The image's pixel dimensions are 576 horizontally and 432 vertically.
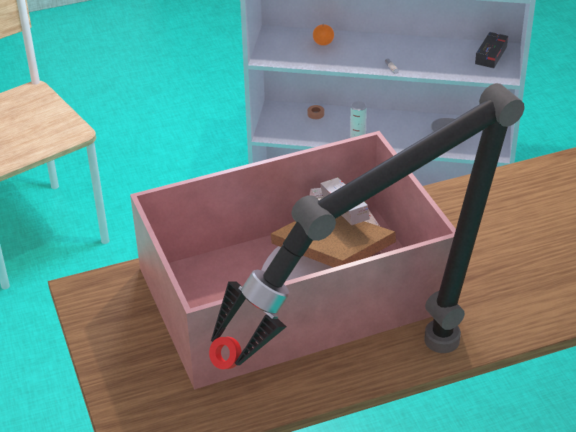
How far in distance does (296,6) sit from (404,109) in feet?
1.758

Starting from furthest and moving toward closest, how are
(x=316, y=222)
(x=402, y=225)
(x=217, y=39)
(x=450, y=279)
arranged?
1. (x=217, y=39)
2. (x=402, y=225)
3. (x=450, y=279)
4. (x=316, y=222)

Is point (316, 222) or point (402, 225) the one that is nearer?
point (316, 222)

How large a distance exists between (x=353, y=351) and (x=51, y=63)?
9.508 ft

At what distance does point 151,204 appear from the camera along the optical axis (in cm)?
264.0

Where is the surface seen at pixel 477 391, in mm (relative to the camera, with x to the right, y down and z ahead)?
(573, 529, 3610)

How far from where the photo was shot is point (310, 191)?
2.765 meters

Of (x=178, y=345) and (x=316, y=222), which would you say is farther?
(x=178, y=345)

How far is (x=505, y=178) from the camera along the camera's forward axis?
2986 mm

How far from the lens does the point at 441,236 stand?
2.490 metres

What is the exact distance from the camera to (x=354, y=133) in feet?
13.194

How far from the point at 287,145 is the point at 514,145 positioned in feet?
2.471

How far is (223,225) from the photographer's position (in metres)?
2.757

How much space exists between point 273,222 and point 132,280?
357mm

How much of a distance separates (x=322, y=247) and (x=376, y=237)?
0.122 meters

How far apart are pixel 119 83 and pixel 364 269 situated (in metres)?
2.695

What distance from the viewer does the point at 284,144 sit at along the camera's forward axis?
159.05 inches

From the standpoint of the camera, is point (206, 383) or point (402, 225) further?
point (402, 225)

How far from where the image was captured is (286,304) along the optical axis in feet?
7.942

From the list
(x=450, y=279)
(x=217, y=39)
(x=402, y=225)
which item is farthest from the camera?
(x=217, y=39)

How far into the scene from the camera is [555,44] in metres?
5.083

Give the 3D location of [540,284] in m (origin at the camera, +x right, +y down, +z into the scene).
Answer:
(0.568, 0.153, 2.693)

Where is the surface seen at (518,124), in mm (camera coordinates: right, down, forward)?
(738, -292, 3835)
